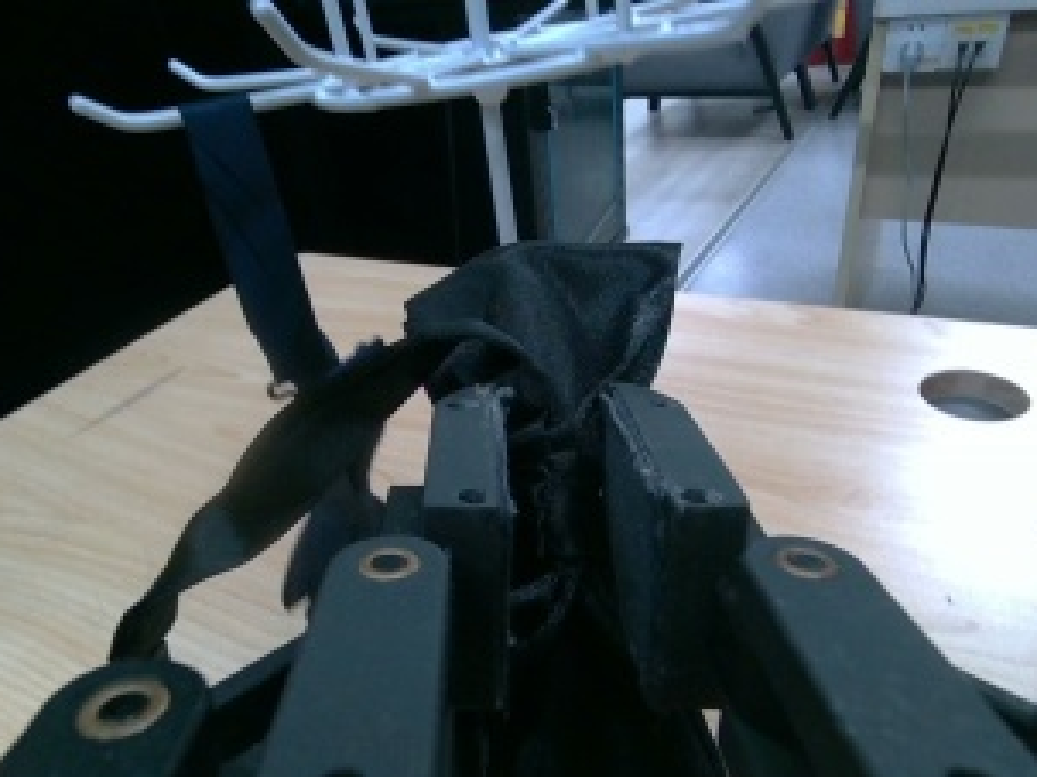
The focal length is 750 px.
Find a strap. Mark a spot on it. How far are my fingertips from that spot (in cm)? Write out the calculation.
Where the fingertips would meet: pixel (553, 453), depth ≈ 11.2 cm
Strap: pixel (231, 162), depth ≈ 18.5 cm
Forward = object depth - fingertip depth = 18.5 - 11.2 = 7.3 cm
Right of the fingertips ≈ -7.5 cm
Down from the fingertips ≈ -6.8 cm
Total distance = √(forward² + right² + down²) = √(7.3² + (-7.5)² + (-6.8)²) = 12.5 cm
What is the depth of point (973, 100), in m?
1.218
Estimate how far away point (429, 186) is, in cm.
140.9
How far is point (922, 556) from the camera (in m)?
0.298
